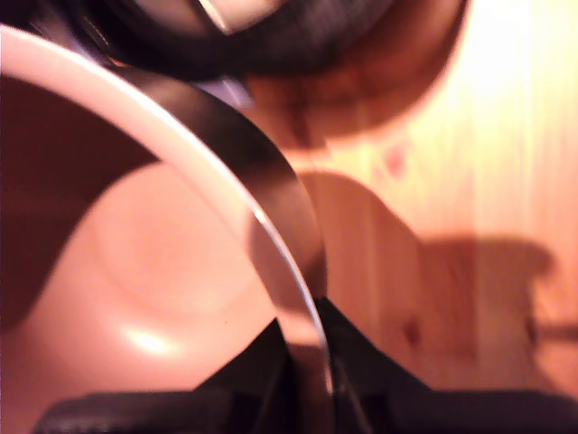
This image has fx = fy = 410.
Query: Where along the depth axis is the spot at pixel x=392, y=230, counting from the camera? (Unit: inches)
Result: 8.6 in
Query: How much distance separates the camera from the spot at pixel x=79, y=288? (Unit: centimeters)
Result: 16.9 cm
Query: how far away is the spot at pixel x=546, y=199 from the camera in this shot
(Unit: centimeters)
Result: 19.0 cm
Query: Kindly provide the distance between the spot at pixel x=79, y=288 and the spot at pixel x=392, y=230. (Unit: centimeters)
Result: 15.1 cm
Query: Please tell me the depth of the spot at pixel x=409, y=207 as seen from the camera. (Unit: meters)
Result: 0.215 m
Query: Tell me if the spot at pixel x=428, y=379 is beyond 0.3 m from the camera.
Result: no
